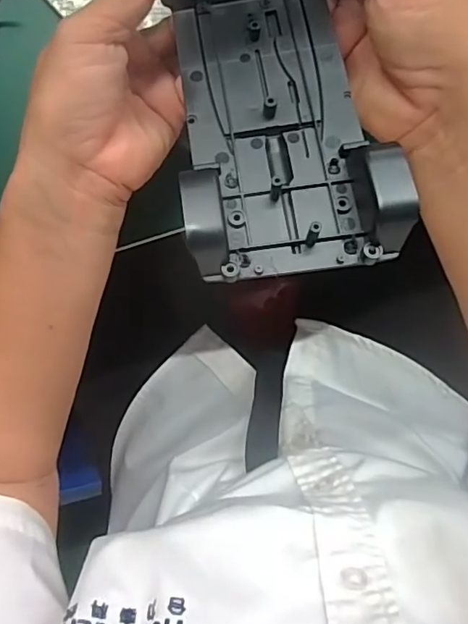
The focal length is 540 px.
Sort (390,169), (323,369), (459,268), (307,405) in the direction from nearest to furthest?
(390,169)
(459,268)
(307,405)
(323,369)

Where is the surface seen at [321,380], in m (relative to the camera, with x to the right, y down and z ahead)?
(0.076, 0.058, 0.519)

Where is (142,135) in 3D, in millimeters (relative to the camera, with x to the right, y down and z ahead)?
(-44, -85, 244)

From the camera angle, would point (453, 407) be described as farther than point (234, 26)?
Yes

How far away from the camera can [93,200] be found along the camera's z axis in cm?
23.4

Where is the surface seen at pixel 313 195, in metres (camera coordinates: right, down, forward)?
(0.029, -0.047, 0.211)

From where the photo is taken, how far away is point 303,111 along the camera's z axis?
21.8cm

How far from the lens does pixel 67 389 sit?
0.999ft

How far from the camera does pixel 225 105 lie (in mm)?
219

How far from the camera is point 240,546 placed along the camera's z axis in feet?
0.874

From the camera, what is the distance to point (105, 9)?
211 millimetres

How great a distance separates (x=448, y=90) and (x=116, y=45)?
140 millimetres

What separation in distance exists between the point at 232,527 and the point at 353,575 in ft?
0.182

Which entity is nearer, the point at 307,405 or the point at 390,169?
the point at 390,169

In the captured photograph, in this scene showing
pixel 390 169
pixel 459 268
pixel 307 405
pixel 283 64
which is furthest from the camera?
pixel 307 405

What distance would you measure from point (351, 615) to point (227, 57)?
23.7 cm

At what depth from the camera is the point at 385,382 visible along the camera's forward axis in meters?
0.505

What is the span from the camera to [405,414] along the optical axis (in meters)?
0.499

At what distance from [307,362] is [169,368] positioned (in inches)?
5.12

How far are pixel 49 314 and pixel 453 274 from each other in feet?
0.677

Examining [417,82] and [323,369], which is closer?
[417,82]

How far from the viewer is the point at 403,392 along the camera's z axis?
502 millimetres

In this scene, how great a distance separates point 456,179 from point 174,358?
30.9 cm
